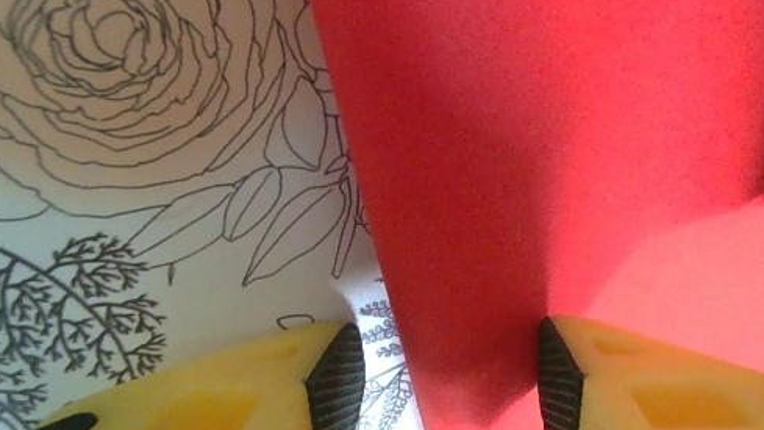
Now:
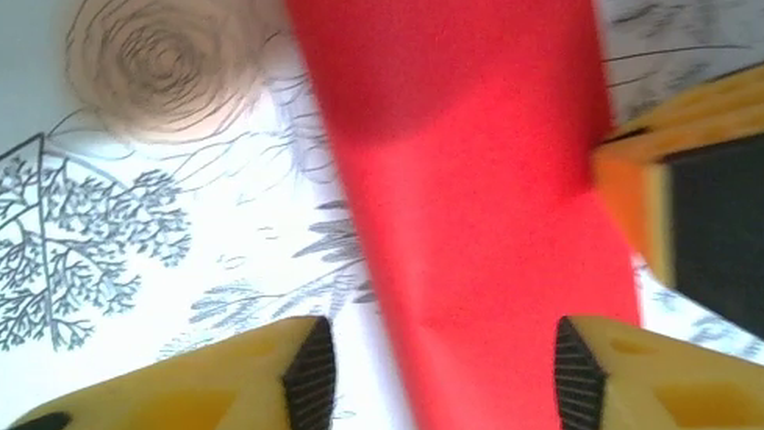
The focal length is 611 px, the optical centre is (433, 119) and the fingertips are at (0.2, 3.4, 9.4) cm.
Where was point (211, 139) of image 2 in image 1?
[202, 180]
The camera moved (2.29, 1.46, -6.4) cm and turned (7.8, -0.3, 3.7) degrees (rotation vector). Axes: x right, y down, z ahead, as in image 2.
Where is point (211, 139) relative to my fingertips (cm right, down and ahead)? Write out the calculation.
Match in image 1: (202, 180)
Lens distortion: small
With the camera's turn undone = (202, 180) rotated by (-7.8, 0.3, -3.7) degrees = (207, 281)
Parallax in y = 281 − 139 = 142 px
Pixels from centre = 281 − 119 = 162 px
Depth = (focal length × move down − pixels from centre × move ahead) / parallax = (611 × 1.46 − 162 × (-6.4)) / 142 = (892.06 − (-1036.8)) / 142 = 1928.86 / 142 = 13.6 cm
Right of the camera = (x − centre x) × depth / focal length = (211 − 433) × 13.6 / 611 = -4.9 cm
Down from the camera = (y − centre y) × depth / focal length = (139 − 119) × 13.6 / 611 = 0.4 cm
Offset = (right, down, depth) − fingertips = (-4.9, 0.4, 13.6) − (0.2, 3.4, 9.4) = (-5.1, -3.0, 4.2) cm
Would closing now pinch that exact spot? no
